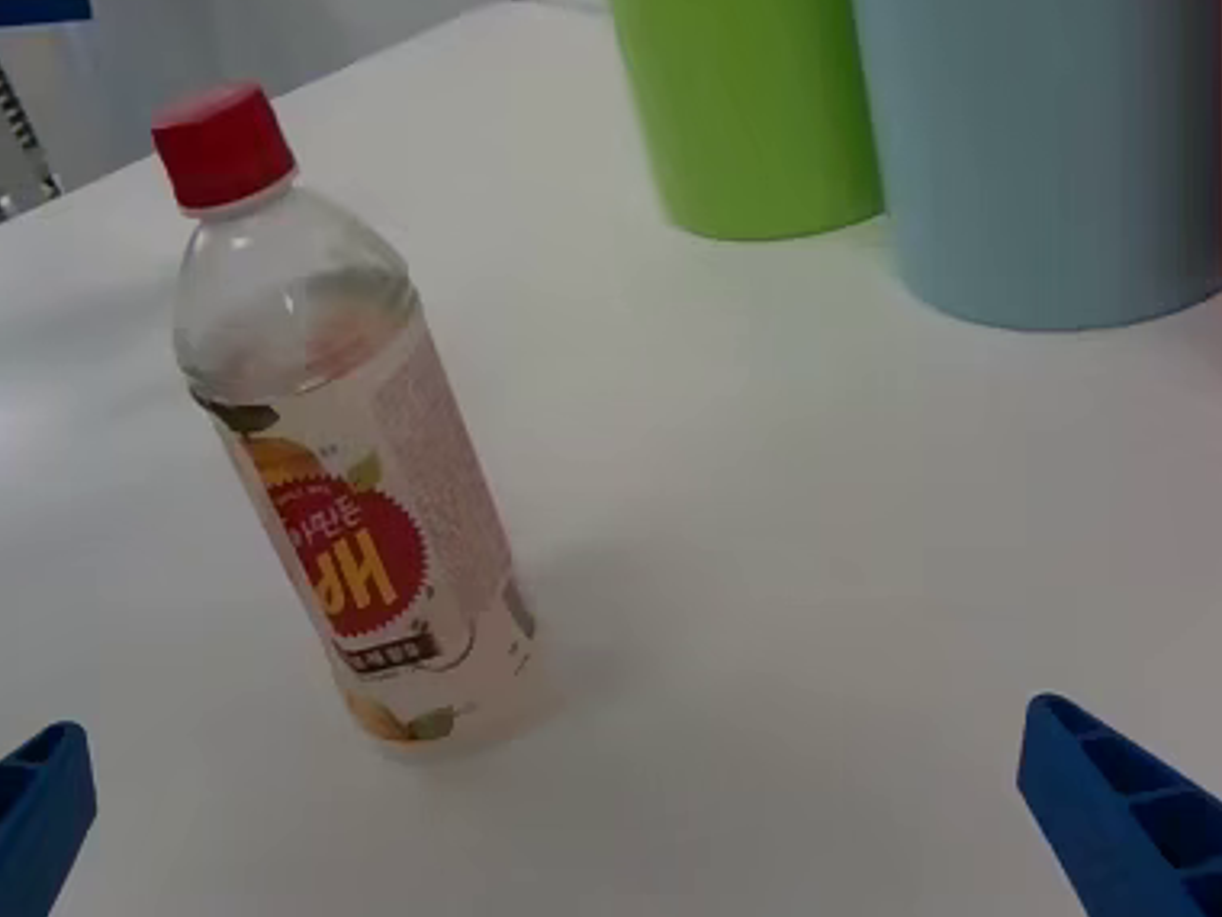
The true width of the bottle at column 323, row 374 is 0.062 metres.
